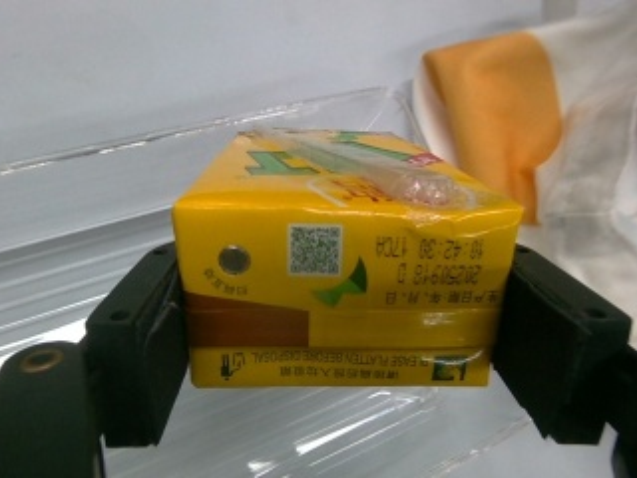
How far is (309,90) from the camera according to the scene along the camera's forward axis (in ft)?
0.943

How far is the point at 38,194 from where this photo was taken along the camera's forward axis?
8.72 inches

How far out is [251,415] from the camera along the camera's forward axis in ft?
0.739

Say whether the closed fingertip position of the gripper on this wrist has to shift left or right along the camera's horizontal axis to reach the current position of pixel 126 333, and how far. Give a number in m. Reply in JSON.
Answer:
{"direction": "left", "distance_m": 0.033}

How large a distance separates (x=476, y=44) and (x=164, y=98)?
192mm

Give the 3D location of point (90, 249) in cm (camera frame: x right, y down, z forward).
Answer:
(-12.1, 0.6, 22.2)

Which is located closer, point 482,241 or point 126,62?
point 482,241

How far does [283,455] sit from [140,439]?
17.4 centimetres

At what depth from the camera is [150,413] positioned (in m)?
0.069

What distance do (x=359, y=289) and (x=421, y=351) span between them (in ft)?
0.063

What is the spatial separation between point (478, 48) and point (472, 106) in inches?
1.34

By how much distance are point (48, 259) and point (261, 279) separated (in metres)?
0.187

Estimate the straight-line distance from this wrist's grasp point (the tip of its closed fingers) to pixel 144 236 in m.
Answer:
0.155

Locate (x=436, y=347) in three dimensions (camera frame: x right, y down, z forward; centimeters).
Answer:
(2.3, 2.1, 8.7)

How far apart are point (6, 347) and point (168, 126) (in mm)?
145

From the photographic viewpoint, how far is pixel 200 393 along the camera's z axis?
0.725 ft

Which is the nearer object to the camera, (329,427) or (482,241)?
(482,241)

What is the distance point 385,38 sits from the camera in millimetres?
318

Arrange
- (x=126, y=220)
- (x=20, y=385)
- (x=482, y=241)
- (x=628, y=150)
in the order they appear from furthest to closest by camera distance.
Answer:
(x=126, y=220), (x=628, y=150), (x=482, y=241), (x=20, y=385)

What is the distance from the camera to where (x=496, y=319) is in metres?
0.085

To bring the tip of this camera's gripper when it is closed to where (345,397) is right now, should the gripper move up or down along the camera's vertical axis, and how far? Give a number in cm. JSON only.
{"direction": "down", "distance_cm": 8.2}

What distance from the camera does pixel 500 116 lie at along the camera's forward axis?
0.875ft

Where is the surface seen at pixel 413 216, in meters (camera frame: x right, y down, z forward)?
(0.016, -0.004, 0.076)

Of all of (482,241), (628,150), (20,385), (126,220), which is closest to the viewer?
(20,385)

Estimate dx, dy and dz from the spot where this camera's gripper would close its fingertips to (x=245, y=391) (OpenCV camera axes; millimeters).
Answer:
(-43, 75, 115)

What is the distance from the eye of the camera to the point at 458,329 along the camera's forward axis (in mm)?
85

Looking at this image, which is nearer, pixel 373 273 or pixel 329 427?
pixel 373 273
